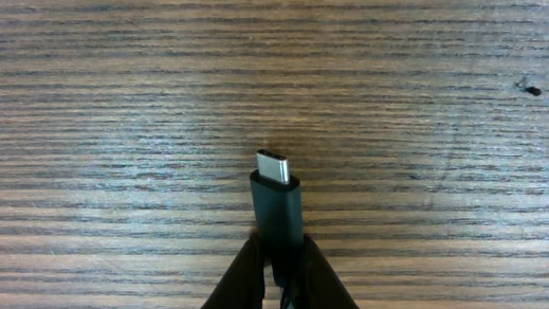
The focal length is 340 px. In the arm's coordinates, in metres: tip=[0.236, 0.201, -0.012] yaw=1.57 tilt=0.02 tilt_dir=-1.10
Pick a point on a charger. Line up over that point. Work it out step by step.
Charger: at (277, 200)
Where the gripper would land: (280, 255)
Offset right in the image ≈ -0.001 m
Offset up in the image ≈ 0.021 m
Image right, in the arm's axes = (cos(yaw), sin(yaw)) = (cos(1.57), sin(1.57)) = (0.001, 1.000)
Image up, in the arm's axes = (-sin(yaw), cos(yaw)) = (-1.000, 0.001)
Move = offset right × image right + offset up × image up = -0.001 × (0.001, 1.000) + 0.021 × (-1.000, 0.001) = (-0.021, -0.001) m
Target = tip + move = (0.236, 0.201) + (-0.021, -0.001) = (0.215, 0.200) m
Distance to move = √((-0.021)² + (-0.001)²) = 0.021 m
Lined up already (within 0.02 m)? 0.021 ≥ 0.02, so no
